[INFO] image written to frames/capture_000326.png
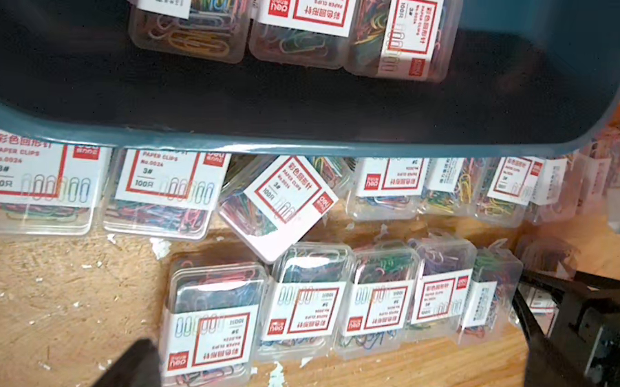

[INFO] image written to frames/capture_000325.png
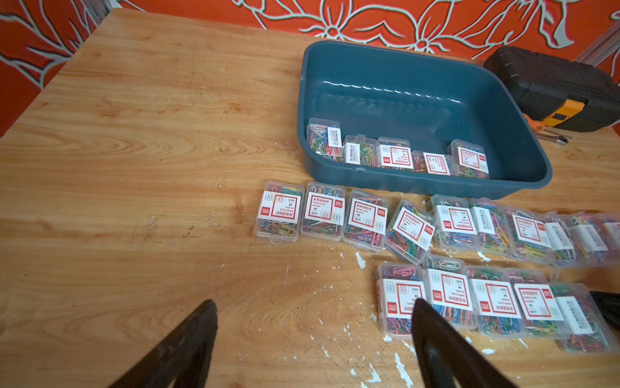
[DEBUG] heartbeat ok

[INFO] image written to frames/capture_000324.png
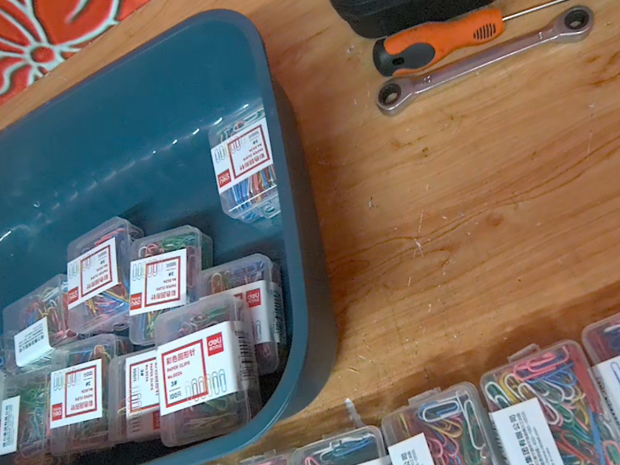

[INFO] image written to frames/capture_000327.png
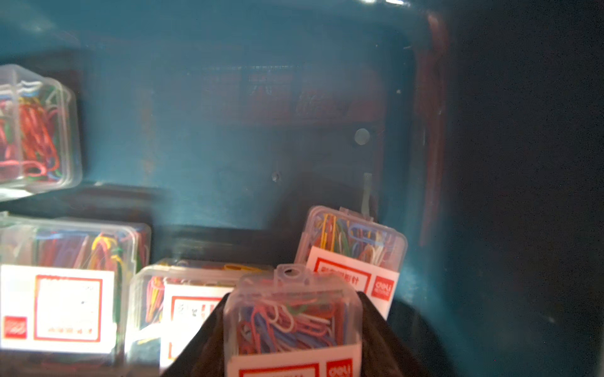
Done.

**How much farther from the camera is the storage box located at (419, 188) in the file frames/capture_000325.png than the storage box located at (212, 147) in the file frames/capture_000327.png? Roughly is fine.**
7 in

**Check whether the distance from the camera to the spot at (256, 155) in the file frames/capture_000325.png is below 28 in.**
Yes

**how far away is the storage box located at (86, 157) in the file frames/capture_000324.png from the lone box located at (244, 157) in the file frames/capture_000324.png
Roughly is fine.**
6 in

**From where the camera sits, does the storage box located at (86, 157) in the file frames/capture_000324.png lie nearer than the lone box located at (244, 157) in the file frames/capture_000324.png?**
No

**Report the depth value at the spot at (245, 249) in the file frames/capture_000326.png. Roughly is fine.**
12 in

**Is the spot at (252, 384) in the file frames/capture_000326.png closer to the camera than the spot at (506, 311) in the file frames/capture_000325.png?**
No

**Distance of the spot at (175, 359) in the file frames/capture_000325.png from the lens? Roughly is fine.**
3 in

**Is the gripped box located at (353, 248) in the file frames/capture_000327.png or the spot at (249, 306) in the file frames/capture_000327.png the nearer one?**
The spot at (249, 306) in the file frames/capture_000327.png

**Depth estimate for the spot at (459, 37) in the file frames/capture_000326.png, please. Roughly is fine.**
11 in

